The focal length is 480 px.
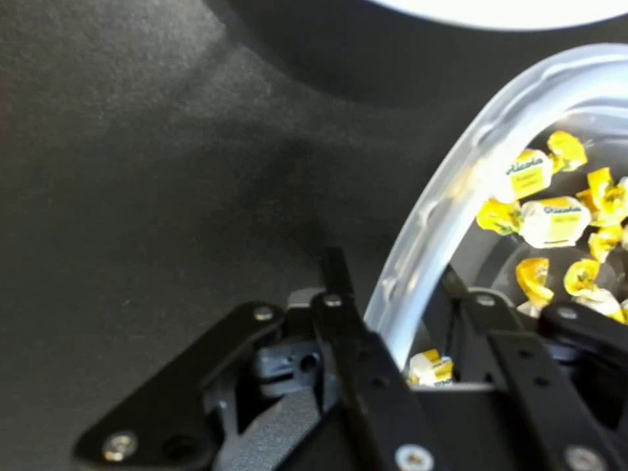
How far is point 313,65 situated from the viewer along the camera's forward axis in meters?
0.166

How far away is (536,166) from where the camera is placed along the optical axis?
0.543ft

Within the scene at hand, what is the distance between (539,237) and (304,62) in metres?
0.104

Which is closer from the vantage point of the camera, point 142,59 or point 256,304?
point 256,304

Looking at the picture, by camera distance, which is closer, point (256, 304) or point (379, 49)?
point (256, 304)

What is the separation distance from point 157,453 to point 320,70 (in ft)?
0.431

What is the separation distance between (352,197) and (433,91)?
1.86 inches

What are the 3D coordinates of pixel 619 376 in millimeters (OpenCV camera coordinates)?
(68, 31, 109)

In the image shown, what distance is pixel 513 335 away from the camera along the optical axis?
4.18 inches

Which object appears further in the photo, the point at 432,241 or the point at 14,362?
the point at 14,362

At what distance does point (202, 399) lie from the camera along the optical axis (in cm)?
9.0

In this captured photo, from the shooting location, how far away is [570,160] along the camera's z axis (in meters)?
0.169

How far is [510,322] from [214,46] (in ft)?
0.407

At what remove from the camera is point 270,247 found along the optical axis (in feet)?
0.591

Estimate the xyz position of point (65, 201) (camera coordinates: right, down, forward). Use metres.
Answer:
(-0.087, -0.012, 0.165)

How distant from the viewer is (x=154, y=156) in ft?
0.542

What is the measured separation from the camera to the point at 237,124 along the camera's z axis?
0.547 ft
